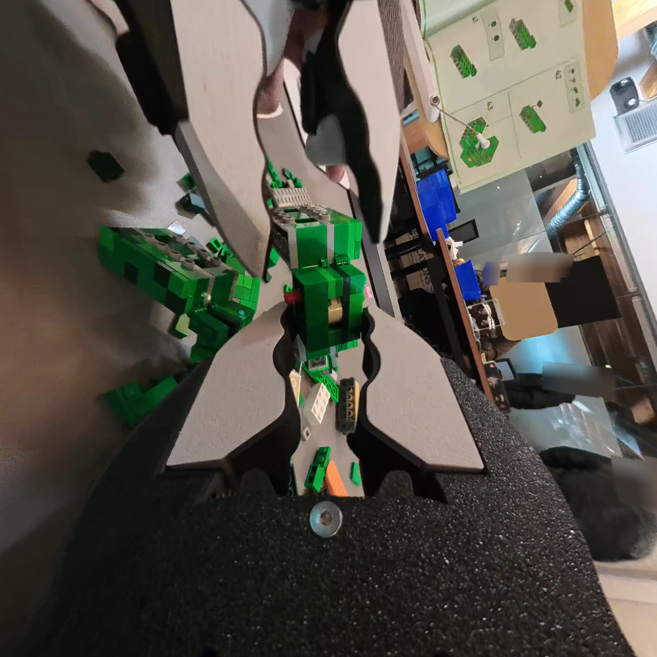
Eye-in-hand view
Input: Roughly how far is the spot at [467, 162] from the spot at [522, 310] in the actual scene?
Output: 53.0 inches
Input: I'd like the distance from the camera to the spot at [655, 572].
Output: 111.1 inches
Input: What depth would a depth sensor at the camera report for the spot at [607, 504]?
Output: 54.4 inches
